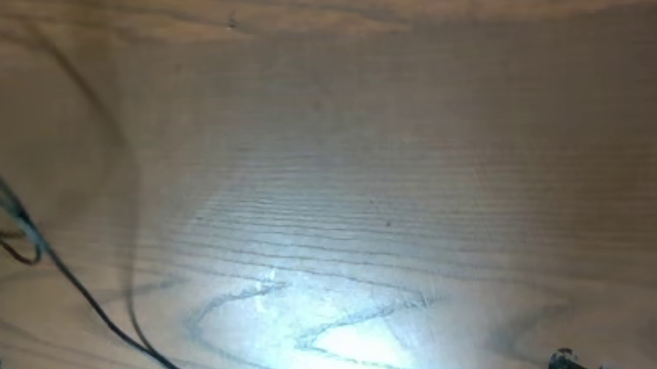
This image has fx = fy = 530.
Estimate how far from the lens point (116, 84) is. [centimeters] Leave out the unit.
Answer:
39
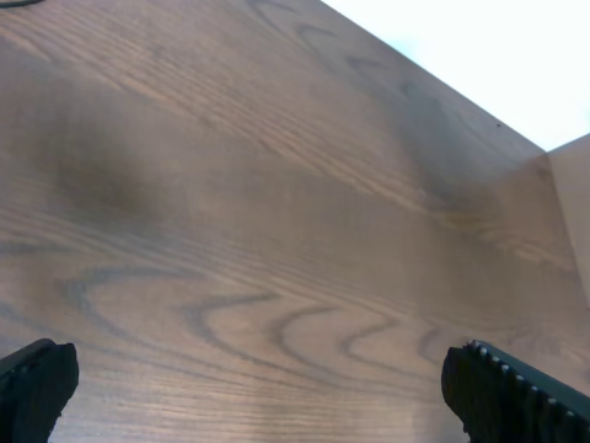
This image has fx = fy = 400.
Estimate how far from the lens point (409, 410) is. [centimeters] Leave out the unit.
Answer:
51
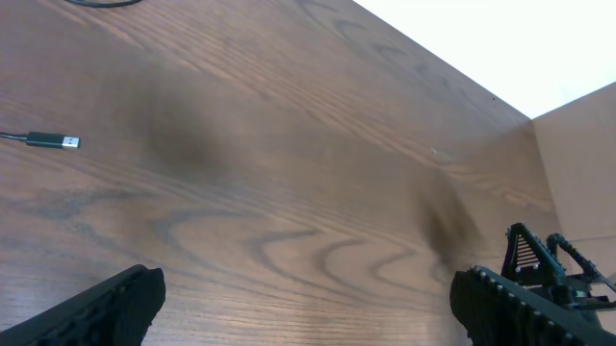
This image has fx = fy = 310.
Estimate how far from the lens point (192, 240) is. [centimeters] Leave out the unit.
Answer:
35
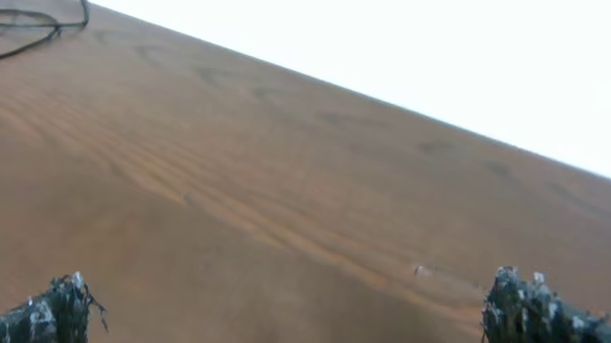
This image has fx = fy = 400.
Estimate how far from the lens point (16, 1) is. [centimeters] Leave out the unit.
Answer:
65
